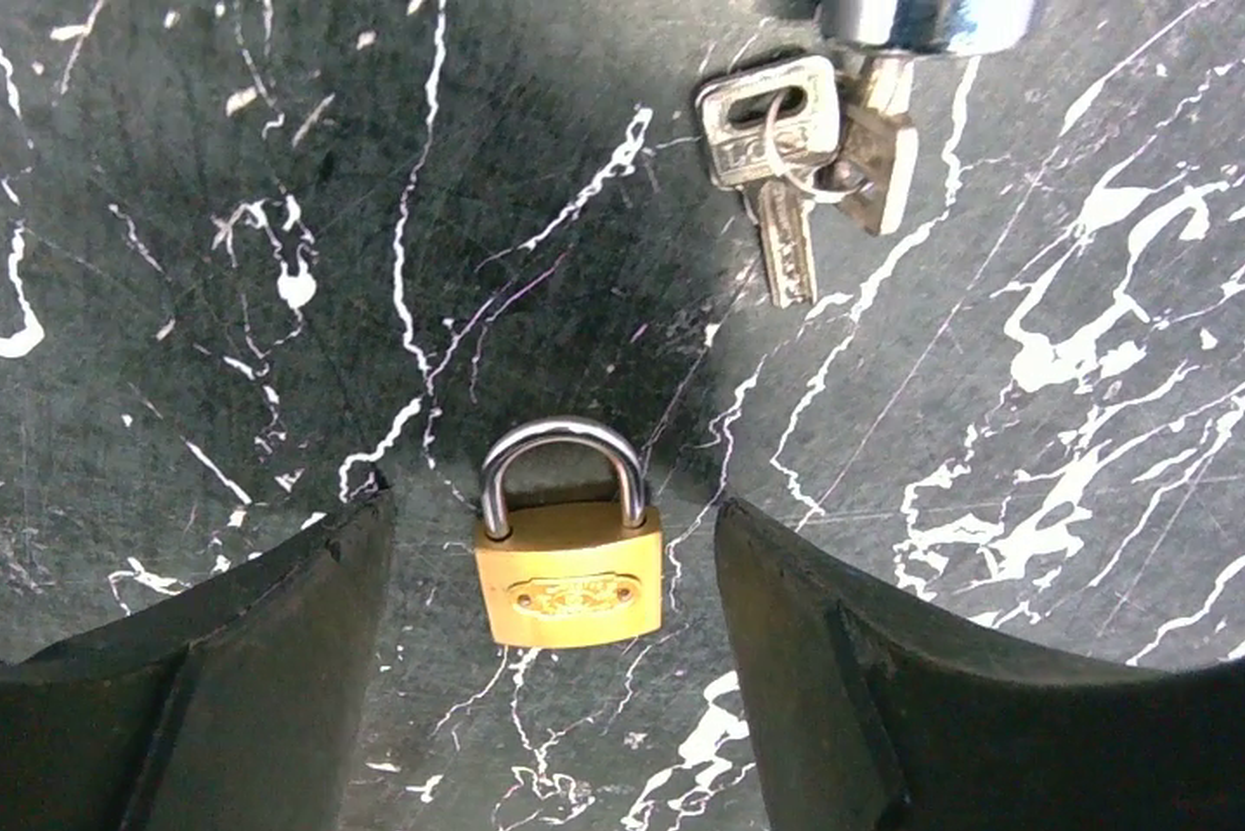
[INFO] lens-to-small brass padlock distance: 0.144 metres
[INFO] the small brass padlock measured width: 0.036 metres
